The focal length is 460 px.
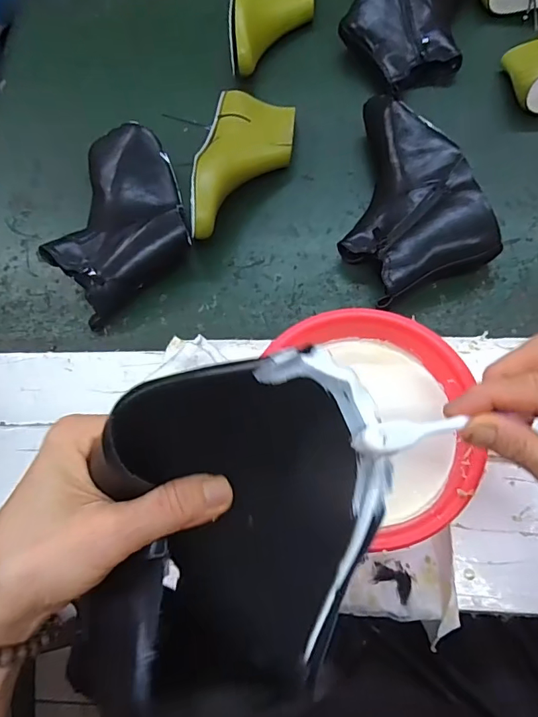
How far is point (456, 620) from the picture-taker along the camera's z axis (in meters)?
0.378

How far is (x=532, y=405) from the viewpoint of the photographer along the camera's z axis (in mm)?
239

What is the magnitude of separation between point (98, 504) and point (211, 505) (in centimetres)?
5.3

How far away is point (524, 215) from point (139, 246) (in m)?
0.453

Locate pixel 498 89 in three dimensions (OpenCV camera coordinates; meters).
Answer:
(0.313, -0.367, 0.634)

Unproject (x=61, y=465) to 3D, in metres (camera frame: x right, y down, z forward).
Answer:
(-0.098, 0.051, 0.220)

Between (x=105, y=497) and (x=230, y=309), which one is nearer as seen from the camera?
(x=105, y=497)

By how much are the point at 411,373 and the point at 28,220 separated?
1.791 feet

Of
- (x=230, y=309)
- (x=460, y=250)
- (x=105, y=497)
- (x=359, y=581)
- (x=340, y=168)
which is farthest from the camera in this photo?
(x=340, y=168)

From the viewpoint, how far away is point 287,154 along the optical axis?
592mm

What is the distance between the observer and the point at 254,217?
594 millimetres

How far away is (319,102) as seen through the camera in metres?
0.634

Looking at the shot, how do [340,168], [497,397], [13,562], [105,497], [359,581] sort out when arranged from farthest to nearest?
1. [340,168]
2. [359,581]
3. [497,397]
4. [105,497]
5. [13,562]

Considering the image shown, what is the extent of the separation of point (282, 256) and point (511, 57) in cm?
40.7

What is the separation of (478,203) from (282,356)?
0.384 meters

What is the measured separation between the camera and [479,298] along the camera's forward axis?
516 mm

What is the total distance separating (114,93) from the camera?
706 mm

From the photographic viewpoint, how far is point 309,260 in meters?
0.561

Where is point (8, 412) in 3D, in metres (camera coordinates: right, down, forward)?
(-0.270, 0.056, 0.482)

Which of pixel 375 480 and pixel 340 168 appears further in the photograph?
pixel 340 168

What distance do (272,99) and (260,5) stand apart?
14.2cm

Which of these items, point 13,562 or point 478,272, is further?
point 478,272

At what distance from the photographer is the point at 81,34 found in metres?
0.779
